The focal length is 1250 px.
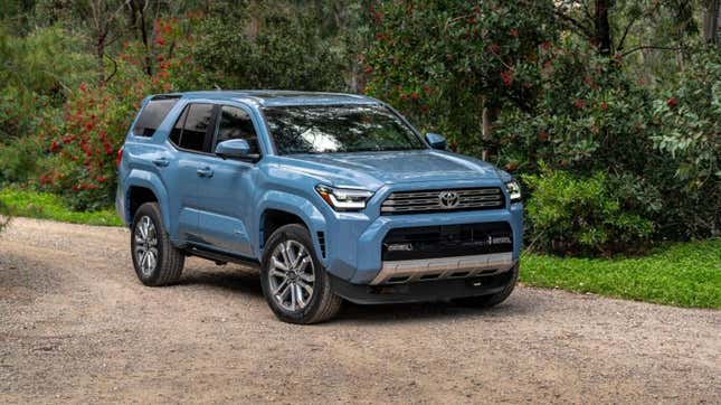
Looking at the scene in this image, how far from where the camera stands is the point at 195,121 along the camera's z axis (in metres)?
12.3

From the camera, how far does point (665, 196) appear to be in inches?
600

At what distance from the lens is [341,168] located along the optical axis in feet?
33.6

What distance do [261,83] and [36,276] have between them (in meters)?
8.77

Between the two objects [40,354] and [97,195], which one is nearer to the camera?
[40,354]

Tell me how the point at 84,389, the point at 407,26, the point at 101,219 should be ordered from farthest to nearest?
the point at 101,219 → the point at 407,26 → the point at 84,389

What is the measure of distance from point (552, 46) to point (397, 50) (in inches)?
84.6

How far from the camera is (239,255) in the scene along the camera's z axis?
11469mm

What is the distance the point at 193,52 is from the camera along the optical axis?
21.7 meters

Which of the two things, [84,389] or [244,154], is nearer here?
[84,389]

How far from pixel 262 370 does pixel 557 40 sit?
8885 millimetres

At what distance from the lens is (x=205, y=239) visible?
39.0ft

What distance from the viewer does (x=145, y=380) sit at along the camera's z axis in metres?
8.30

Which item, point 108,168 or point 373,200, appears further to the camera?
point 108,168

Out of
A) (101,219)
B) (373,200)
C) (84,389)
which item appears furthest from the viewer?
(101,219)

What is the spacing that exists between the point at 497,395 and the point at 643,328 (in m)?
2.80

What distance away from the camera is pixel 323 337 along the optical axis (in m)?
9.85

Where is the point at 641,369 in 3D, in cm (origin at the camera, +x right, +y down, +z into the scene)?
(191, 114, 854)

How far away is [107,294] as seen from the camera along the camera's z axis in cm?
1223

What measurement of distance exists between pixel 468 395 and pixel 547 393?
49cm

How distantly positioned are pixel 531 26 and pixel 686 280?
4.71 m

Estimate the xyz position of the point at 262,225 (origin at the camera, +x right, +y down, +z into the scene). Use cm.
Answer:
(-85, 20, 1085)

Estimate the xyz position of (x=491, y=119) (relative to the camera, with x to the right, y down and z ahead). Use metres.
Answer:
(1.83, -1.17, 17.55)
